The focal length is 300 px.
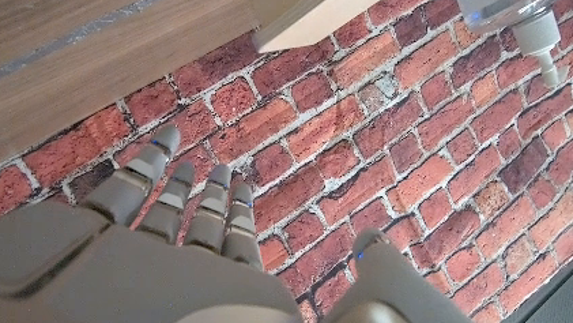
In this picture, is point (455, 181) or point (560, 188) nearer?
point (455, 181)

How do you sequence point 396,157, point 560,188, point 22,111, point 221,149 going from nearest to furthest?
point 22,111 → point 221,149 → point 396,157 → point 560,188

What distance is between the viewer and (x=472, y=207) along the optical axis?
2.492ft

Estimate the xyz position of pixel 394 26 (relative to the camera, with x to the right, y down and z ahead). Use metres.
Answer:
(0.223, -0.266, 0.705)

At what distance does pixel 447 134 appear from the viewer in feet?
2.480

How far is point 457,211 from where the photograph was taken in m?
0.745

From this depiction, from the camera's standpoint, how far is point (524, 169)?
0.834 meters

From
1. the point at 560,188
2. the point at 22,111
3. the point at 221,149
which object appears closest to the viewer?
the point at 22,111

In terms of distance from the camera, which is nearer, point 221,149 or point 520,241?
point 221,149

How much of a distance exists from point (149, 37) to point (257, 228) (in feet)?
1.188

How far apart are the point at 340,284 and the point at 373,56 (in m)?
0.442

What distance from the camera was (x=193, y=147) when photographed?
0.537m

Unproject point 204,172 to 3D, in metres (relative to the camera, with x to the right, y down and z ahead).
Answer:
(-0.154, 0.019, 0.547)

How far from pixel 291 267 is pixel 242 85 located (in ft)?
1.116

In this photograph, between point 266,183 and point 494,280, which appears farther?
point 494,280

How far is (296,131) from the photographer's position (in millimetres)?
614

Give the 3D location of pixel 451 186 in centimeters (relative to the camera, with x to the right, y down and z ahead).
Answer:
(36.2, 5.3, 74.6)

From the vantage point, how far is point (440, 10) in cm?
75.8

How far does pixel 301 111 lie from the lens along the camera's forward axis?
2.030 feet

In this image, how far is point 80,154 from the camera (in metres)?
0.462

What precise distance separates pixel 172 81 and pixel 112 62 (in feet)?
0.587

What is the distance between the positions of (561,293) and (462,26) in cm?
123.1

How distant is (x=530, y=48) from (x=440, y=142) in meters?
0.406
